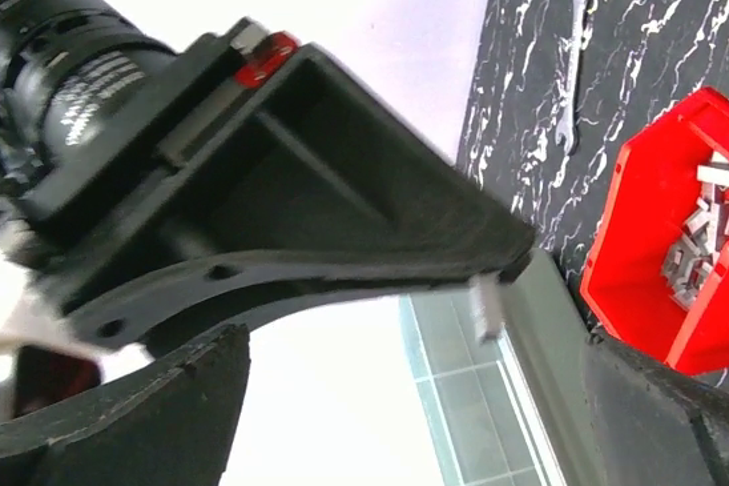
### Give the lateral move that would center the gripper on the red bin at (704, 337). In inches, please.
7.3 to the right

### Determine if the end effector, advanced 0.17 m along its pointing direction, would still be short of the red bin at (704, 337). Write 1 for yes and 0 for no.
0

